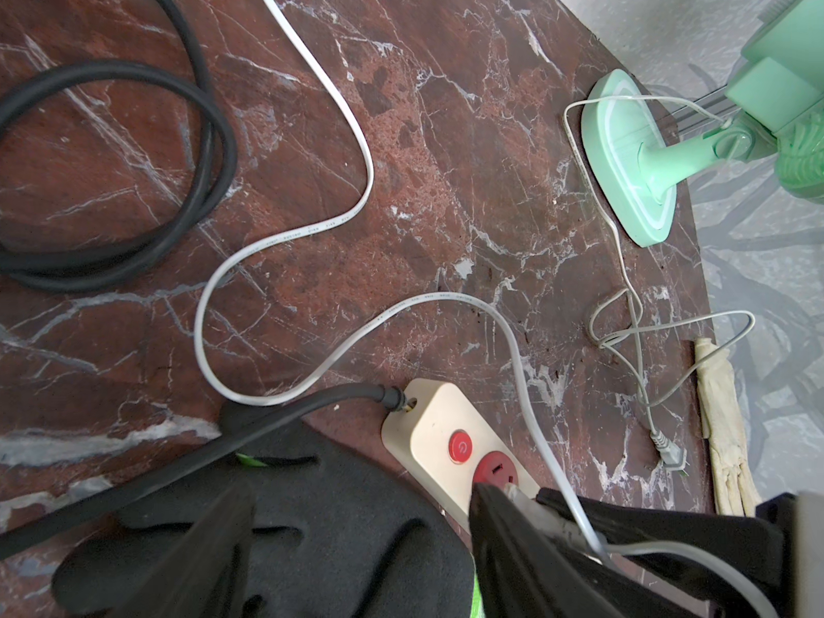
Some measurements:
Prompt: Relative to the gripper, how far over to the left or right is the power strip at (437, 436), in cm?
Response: right: 4.1 centimeters

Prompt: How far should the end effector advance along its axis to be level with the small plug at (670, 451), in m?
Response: 0.200 meters

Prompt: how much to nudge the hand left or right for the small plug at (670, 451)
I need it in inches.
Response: right: 12.9 inches

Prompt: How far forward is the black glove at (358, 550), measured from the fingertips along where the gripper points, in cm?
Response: 4.0 centimeters

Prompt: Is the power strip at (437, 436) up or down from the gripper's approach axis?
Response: down

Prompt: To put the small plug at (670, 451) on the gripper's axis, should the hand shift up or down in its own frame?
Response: down

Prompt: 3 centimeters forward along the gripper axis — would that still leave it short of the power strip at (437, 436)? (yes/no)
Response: yes

